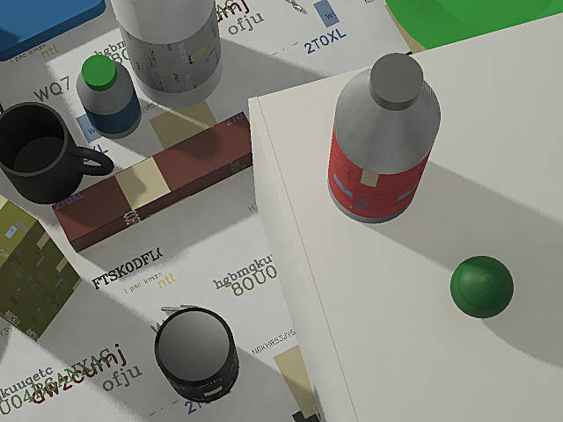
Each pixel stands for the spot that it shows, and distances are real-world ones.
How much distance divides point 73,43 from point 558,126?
0.528 m

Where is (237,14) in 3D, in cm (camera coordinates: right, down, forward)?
(-4.4, -19.6, 120.1)

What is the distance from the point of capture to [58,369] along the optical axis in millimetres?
1105

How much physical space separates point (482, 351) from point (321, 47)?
0.456m

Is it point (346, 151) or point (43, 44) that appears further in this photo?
point (43, 44)

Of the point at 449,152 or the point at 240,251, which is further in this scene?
the point at 240,251

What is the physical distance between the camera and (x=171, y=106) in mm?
1171

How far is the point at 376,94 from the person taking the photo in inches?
26.52

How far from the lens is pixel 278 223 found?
0.932m

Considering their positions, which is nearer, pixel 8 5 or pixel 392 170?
pixel 392 170

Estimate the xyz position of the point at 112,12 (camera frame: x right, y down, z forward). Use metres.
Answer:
(-0.169, -0.198, 1.202)

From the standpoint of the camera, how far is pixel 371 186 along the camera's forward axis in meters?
0.769

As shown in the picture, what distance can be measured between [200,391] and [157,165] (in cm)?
22.4

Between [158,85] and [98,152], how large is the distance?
0.091 metres

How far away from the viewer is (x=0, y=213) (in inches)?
36.32

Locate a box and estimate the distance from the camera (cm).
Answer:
(156, 183), 111.1 cm

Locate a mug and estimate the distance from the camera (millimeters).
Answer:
(39, 148), 1159 millimeters

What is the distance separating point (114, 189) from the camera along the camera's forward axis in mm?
1110

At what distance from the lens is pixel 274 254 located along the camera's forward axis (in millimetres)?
1094
